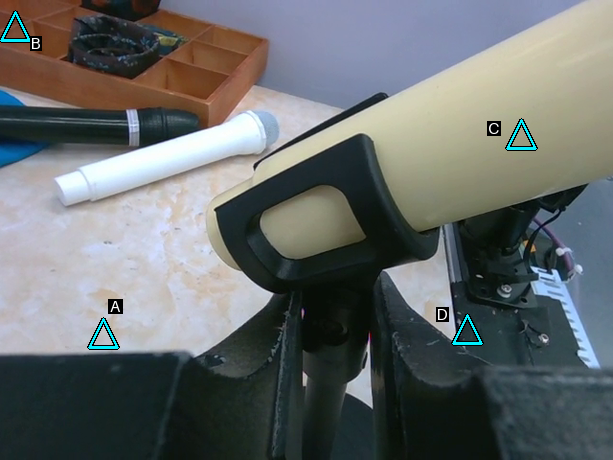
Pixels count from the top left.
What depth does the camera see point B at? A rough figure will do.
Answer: 52cm
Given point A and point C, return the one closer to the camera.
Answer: Point C
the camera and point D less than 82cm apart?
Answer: Yep
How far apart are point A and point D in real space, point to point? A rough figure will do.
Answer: 28cm
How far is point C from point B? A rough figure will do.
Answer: 63cm
